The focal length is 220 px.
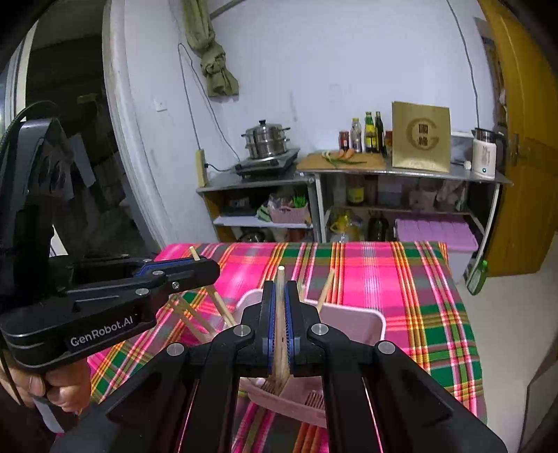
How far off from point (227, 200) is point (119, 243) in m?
2.065

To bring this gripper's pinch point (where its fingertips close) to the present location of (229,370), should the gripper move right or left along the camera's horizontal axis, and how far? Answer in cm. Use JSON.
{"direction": "left", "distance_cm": 1.7}

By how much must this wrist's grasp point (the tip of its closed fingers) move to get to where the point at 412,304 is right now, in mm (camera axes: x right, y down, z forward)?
(231, 86, 175)

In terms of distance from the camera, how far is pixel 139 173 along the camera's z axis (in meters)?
0.947

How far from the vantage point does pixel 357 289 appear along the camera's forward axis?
37.0cm

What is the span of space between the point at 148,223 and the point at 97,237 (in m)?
2.181

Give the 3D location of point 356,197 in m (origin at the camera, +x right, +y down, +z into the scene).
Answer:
(0.498, -0.232, 1.288)

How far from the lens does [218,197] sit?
1378mm

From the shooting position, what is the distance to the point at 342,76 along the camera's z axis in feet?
3.353

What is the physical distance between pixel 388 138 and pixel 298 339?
1.351 meters

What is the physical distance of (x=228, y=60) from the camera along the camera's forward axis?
45.53 inches

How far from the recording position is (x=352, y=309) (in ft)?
0.601

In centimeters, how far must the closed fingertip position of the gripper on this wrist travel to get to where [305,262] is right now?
34.5

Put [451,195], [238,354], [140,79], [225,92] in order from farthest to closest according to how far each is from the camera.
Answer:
[225,92] → [451,195] → [140,79] → [238,354]

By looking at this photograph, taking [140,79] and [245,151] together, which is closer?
[140,79]

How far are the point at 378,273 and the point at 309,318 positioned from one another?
1.173ft

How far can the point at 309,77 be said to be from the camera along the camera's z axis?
1096 mm

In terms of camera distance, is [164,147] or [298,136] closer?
[164,147]

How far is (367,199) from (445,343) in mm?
1171

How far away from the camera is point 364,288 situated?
0.368 m

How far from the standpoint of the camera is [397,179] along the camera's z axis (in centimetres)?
114.1

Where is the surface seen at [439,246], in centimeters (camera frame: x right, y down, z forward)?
(40.3, 3.2, 42.2)

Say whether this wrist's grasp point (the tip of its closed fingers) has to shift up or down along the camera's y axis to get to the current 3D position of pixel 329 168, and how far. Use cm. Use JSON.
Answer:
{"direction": "up", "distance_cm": 34.3}

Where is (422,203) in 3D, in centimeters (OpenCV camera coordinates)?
(90.8, -19.2, 111.2)

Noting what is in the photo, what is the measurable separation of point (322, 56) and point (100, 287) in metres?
1.504

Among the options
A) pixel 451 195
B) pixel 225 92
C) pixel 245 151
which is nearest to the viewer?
pixel 451 195

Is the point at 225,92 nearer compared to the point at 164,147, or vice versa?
the point at 164,147
